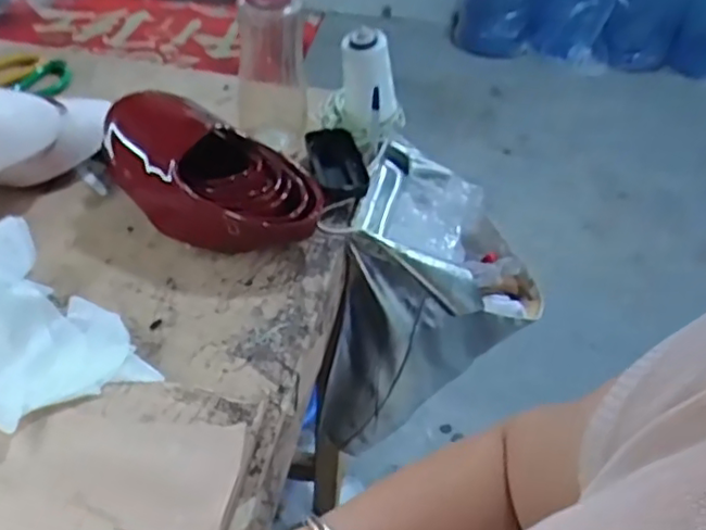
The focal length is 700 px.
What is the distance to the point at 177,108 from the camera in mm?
671

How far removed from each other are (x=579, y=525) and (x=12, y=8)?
9.226 ft

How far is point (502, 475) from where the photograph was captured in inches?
16.37

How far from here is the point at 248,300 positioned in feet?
1.942

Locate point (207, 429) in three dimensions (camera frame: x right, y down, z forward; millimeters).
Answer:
(-99, 112, 476)

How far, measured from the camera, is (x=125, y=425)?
0.478 meters

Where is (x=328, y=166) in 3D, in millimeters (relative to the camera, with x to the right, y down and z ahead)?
(-26, -105, 744)

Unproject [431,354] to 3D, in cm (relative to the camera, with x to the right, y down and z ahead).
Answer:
(8.7, 9.9, 77.3)

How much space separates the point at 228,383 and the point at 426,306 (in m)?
0.263

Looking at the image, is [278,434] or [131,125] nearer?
[278,434]

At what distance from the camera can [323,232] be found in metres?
0.662

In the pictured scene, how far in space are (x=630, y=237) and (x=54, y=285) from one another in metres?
1.353

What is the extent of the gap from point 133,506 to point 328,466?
2.125 ft

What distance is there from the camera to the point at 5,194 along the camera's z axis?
682 mm

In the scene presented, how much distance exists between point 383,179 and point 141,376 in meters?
0.389

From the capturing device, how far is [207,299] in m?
0.597

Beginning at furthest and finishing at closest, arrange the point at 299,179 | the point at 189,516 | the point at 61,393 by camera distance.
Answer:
the point at 299,179, the point at 61,393, the point at 189,516

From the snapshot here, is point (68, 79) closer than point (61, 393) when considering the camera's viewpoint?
No

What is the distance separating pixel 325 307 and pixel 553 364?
947 millimetres

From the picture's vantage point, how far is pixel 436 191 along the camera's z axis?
31.66 inches

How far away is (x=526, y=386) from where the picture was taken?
1421 millimetres

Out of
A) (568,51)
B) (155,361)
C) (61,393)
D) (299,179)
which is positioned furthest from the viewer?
(568,51)

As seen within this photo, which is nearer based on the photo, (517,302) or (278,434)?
(278,434)
